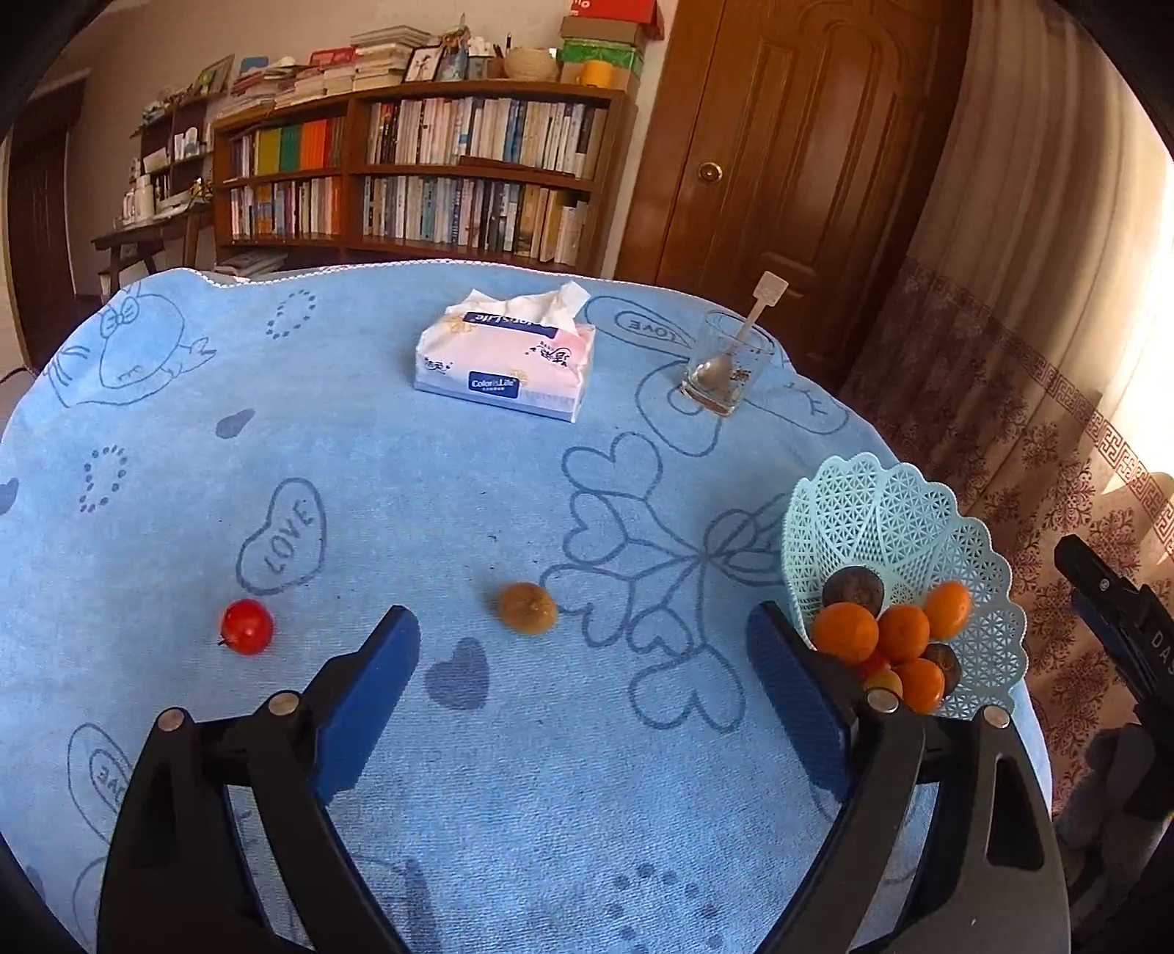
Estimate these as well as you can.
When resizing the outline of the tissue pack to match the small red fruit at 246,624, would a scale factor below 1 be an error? no
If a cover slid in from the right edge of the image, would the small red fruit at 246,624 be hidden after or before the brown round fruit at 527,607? after
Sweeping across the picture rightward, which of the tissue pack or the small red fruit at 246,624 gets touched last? the tissue pack
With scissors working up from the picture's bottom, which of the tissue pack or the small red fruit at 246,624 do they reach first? the small red fruit
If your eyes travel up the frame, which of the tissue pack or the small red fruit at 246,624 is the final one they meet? the tissue pack
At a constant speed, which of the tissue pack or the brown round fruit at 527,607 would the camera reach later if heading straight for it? the tissue pack
